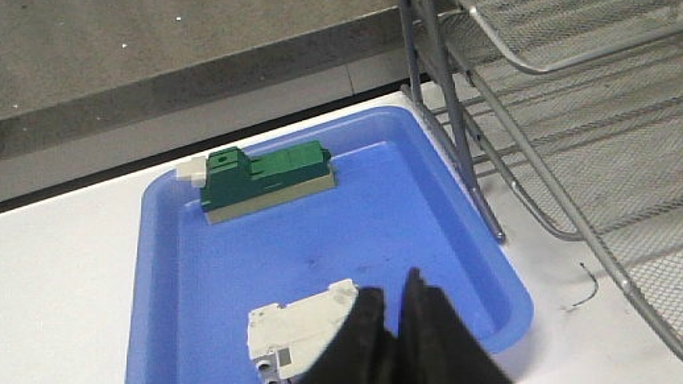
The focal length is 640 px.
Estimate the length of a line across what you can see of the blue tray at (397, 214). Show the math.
True size ≈ 25.6 cm
Opposite edges: (130, 336), (473, 210)
Apparent size = √((473 − 130)² + (336 − 210)²) = 365 px
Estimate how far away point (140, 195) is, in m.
0.64
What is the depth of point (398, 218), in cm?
53.6
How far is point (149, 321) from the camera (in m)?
0.46
